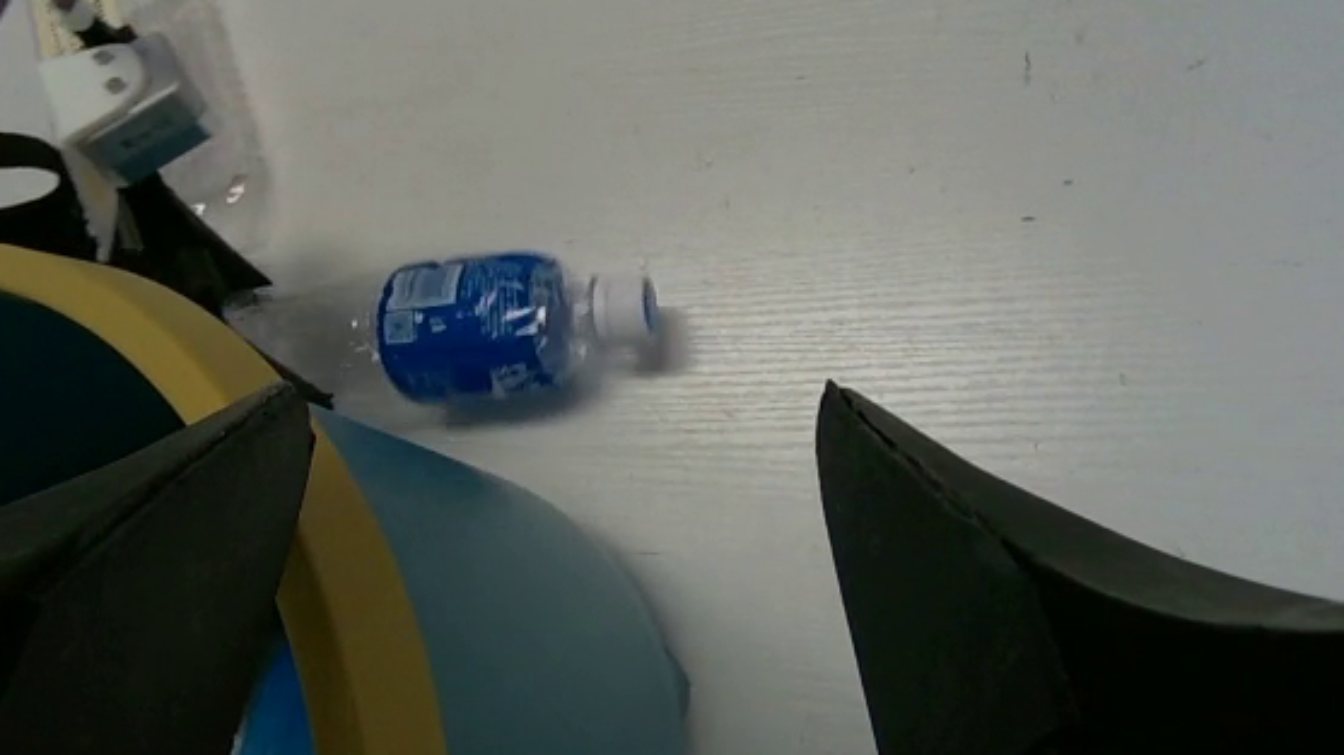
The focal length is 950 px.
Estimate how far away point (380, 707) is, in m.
0.14
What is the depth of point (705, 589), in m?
0.39
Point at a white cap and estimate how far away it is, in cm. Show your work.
Position in the image: (626, 309)
Endpoints: (624, 273), (624, 343)
Size in pixels = 343 − 273 = 70 px
Physical size ≈ 3.1 cm
Depth = focal length × physical size ÷ size in pixels = 950 × 3.1 ÷ 70 = 42.1 cm
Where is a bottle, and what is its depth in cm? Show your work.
Position in the image: (481, 329)
Endpoints: (436, 263), (454, 404)
Size in pixels = √((454 − 436)² + (404 − 263)²) = 142 px
Physical size ≈ 6.0 cm
Depth = focal length × physical size ÷ size in pixels = 950 × 6.0 ÷ 142 = 40.1 cm
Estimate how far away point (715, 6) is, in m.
0.46
